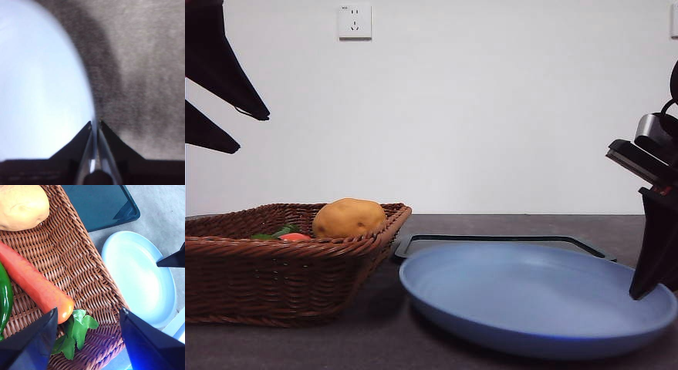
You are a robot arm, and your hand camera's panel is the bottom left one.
the wicker basket at pixel x=78, y=258 approach-axis distance ahead of gripper:
162mm
the carrot at pixel x=32, y=281 approach-axis distance ahead of gripper:
102mm
gripper-frame up/down to the wicker basket at pixel x=78, y=258:
up by 4mm
hand lateral shift for the wicker basket at pixel x=78, y=258:
left by 17mm
the carrot at pixel x=32, y=281 L-R distance from jaws:
left by 73mm
